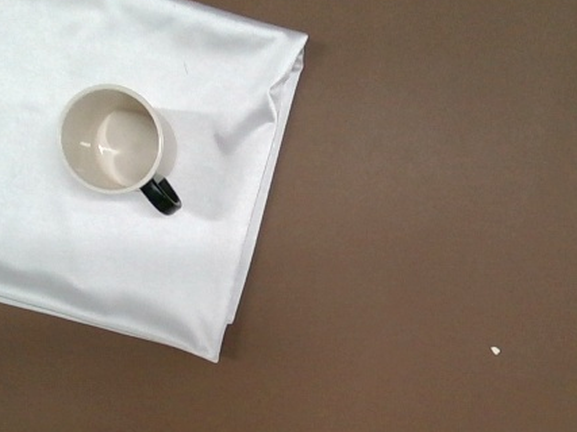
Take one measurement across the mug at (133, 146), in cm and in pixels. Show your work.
True size ≈ 11.1 cm
Opposite edges: (61, 123), (174, 160)
Size in the image = √((174 - 61)² + (160 - 123)²) = 119 px
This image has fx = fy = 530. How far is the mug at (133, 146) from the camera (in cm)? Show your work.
Depth = focal length · true size / size in the image = 530 · 11.1 / 119 = 49.4 cm
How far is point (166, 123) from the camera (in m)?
0.534
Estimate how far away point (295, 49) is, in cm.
50.8
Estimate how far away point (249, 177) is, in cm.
54.1
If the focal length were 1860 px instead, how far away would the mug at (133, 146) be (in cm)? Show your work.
Depth = focal length · true size / size in the image = 1860 · 11.1 / 119 = 173.5 cm
